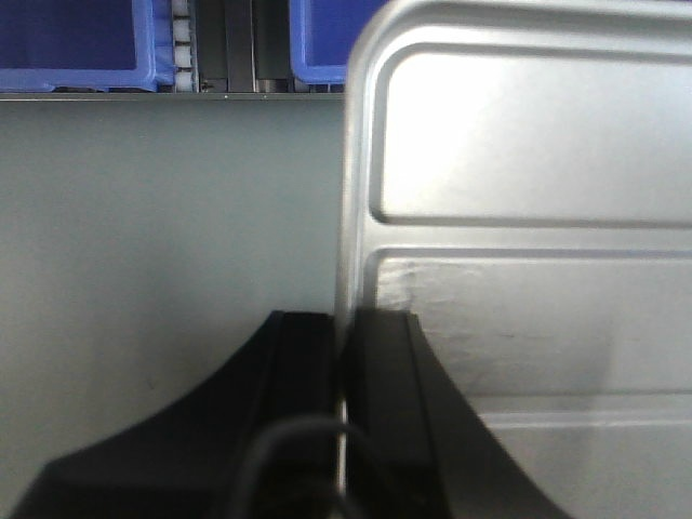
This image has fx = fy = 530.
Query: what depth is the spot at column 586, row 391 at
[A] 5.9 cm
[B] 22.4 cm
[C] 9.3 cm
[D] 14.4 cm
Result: D
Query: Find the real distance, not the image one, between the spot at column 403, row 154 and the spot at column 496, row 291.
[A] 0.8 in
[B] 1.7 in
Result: B
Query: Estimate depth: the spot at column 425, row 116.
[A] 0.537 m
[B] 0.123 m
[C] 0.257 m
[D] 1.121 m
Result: B
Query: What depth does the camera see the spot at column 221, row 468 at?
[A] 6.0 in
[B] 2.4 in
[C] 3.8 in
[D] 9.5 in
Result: B
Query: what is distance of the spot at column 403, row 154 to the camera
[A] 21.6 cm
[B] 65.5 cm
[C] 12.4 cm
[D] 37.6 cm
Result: C
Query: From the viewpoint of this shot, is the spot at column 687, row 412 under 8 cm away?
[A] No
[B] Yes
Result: A
